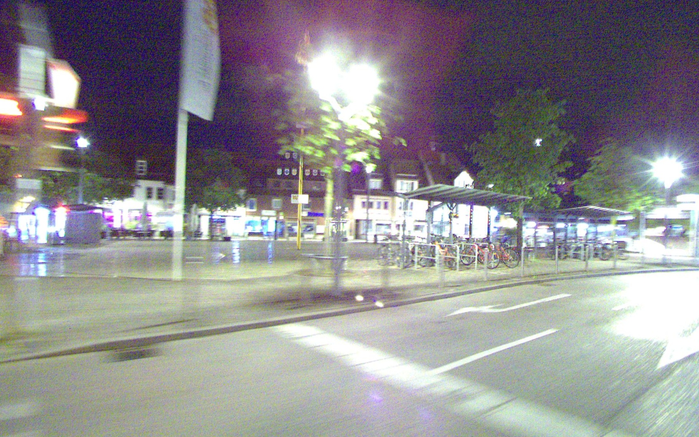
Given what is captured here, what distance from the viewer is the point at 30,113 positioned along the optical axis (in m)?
5.28

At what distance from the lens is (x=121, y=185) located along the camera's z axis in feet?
138

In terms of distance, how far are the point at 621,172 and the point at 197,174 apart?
36641 millimetres

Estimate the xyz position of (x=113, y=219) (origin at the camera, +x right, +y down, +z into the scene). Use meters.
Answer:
(-29.17, 0.07, 51.31)

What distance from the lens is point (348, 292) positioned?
8.54 meters

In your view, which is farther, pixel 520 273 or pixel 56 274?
pixel 520 273

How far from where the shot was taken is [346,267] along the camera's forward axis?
41.9ft

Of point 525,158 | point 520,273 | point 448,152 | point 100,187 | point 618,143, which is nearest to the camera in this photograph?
point 520,273

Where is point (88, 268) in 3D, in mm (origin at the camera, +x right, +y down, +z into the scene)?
(-7733, 1422, 12307)

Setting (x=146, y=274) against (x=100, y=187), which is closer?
(x=146, y=274)

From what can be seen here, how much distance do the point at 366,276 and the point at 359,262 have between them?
346cm

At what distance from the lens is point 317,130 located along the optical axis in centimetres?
1137

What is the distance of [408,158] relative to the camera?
61.5 meters

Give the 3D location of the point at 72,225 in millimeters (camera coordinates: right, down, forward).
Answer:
(-18919, 483, 28475)

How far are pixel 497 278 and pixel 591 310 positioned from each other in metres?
3.84

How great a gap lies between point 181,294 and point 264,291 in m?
1.57

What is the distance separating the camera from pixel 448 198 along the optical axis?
1454 cm

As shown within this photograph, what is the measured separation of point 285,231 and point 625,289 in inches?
1915

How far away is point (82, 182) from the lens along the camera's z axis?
3740 centimetres

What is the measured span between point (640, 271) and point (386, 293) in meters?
11.7

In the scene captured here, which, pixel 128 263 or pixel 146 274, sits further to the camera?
pixel 128 263

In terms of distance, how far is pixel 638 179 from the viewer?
25010 mm

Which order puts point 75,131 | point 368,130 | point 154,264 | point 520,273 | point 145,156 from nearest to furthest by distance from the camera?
point 75,131 → point 368,130 → point 520,273 → point 154,264 → point 145,156
